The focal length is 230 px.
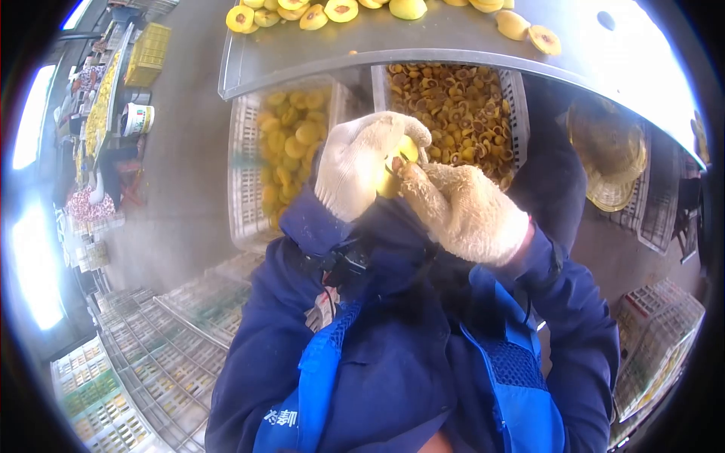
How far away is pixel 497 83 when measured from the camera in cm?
47.0

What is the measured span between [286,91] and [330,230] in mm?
617

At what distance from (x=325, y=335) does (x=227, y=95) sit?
490 millimetres

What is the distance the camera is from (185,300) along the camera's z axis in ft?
1.758

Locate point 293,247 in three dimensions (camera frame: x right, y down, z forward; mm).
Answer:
(-79, 28, 261)

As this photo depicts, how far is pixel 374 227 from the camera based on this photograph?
38.3 centimetres

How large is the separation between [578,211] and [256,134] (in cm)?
91.0

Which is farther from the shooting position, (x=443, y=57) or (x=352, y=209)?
(x=443, y=57)

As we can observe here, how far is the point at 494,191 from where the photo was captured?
0.190 meters

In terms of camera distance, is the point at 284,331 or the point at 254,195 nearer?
the point at 284,331

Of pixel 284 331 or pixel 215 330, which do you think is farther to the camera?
pixel 215 330

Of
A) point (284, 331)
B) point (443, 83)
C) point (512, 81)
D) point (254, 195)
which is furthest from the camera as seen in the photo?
point (254, 195)

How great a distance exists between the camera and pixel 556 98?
0.519m

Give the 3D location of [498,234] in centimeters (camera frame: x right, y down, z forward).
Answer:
(12.1, 1.0, 18.2)

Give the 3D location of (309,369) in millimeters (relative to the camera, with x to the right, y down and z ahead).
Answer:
(-49, 139, 184)

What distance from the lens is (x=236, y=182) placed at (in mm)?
660

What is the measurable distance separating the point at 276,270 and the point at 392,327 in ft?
0.528

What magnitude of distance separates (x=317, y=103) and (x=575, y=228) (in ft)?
2.363

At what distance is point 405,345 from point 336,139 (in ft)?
0.741

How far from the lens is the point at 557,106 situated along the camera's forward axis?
0.526 metres

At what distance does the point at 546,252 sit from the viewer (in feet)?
0.570

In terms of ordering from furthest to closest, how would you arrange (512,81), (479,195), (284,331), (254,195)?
(254,195)
(512,81)
(284,331)
(479,195)

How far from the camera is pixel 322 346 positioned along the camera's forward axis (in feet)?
0.703
